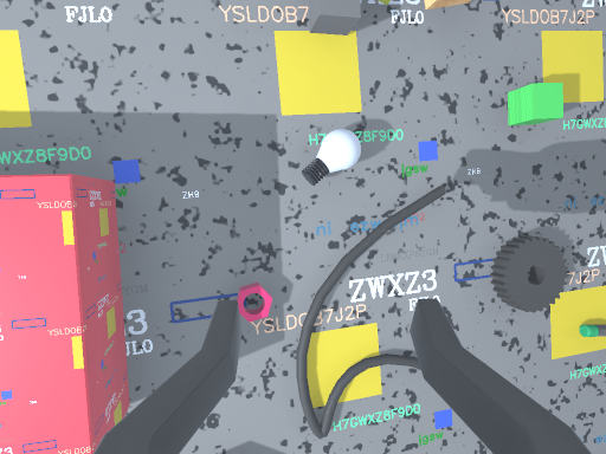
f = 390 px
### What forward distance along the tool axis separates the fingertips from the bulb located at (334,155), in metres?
About 0.112m.

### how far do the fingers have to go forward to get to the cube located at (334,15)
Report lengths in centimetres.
About 15.1cm.

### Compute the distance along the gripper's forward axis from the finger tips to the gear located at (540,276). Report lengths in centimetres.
About 10.5cm.

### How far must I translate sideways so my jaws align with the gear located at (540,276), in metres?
0.157m to the right.

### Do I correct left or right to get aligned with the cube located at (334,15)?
Right.

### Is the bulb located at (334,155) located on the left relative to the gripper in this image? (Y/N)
N.

